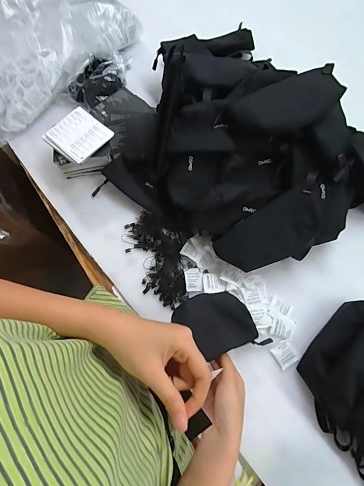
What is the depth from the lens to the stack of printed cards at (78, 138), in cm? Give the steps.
Edge pixels: (63, 172), (113, 131)
Actual size parallel to the image plane ~ 13.2 cm
Apparent size = sqrt((113 - 63)**2 + (172 - 131)**2) = 65 px
Focal length ~ 300 px
Depth = focal length * actual size / apparent size = 300 * 13.2 / 65 = 60.9 cm
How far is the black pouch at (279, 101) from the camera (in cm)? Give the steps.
Edge pixels: (233, 124), (336, 80)
Actual size parallel to the image plane ~ 19.5 cm
Apparent size = sqrt((336 - 233)**2 + (124 - 80)**2) = 112 px
Depth = focal length * actual size / apparent size = 300 * 19.5 / 112 = 52.2 cm
